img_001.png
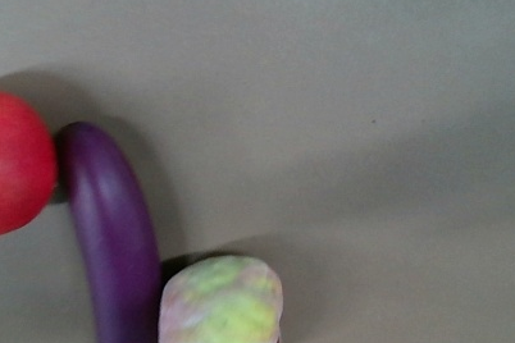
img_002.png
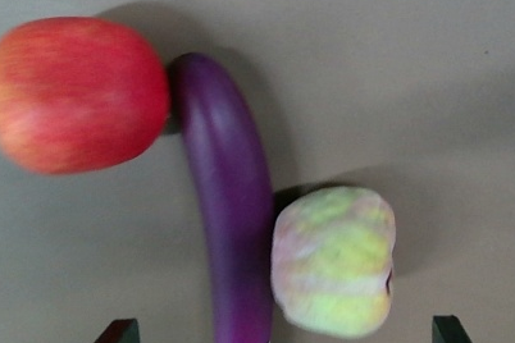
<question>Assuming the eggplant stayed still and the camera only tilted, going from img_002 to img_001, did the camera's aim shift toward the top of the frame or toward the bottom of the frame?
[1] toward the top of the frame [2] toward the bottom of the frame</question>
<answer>1</answer>
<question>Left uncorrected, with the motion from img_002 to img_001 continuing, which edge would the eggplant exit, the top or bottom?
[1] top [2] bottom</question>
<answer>2</answer>
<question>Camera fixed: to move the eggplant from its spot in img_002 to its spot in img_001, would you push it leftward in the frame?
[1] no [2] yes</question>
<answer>2</answer>
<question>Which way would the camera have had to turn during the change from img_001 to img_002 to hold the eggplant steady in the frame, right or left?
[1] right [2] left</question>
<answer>1</answer>
